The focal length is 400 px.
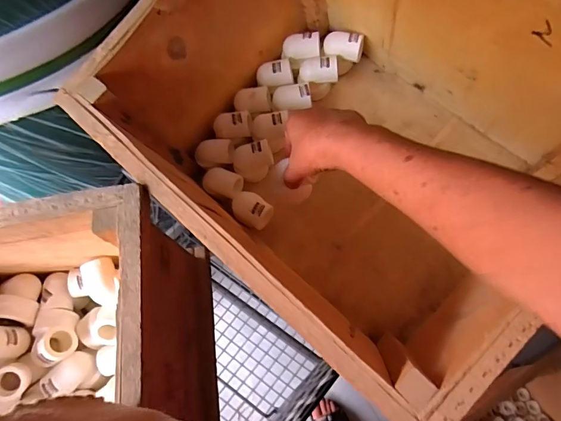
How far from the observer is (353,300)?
0.53 metres

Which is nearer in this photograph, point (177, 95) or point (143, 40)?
point (143, 40)

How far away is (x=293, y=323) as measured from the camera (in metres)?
0.29

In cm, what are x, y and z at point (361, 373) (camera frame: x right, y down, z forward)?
(5.6, 11.2, 27.6)

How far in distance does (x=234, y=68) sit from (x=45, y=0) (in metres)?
0.23

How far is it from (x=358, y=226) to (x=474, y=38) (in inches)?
9.93

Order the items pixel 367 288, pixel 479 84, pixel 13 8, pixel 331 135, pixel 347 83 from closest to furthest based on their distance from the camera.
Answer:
pixel 331 135, pixel 13 8, pixel 479 84, pixel 367 288, pixel 347 83

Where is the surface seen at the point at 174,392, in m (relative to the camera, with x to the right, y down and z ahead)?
(-0.100, 0.173, 0.380)

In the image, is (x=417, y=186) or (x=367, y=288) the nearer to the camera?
(x=417, y=186)

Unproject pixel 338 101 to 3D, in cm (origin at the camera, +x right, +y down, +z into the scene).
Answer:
(8.6, -16.0, 58.9)

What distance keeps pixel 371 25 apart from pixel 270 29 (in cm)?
13.5

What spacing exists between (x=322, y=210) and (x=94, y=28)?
0.35 m

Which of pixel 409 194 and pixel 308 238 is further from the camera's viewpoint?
pixel 308 238

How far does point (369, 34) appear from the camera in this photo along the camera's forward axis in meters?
0.55

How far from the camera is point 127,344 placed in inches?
11.56

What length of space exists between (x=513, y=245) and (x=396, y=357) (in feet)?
1.01

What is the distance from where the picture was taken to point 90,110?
36.8 cm

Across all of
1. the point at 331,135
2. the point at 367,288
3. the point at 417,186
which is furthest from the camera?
the point at 367,288

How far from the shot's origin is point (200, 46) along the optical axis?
465mm

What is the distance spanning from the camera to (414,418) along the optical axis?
265 millimetres

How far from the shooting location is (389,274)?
0.52 metres

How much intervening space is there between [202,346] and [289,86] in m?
0.36

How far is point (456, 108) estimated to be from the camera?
1.748 feet
